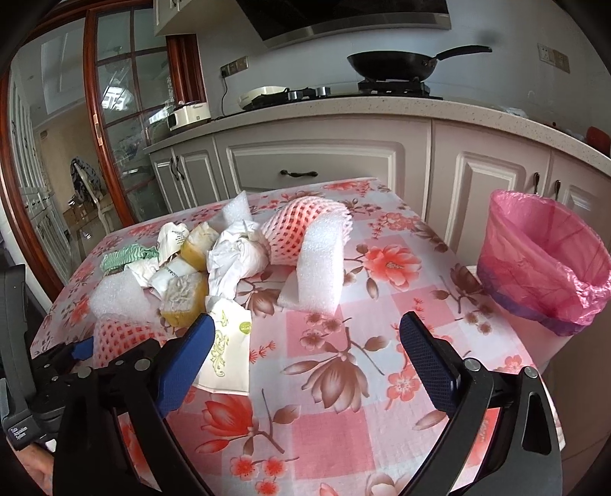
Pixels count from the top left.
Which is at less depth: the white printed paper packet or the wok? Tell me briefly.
The white printed paper packet, I think.
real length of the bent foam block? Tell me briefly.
Around 10.2 cm, longest side.
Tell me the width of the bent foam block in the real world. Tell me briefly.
Best guess: 4.3 cm.
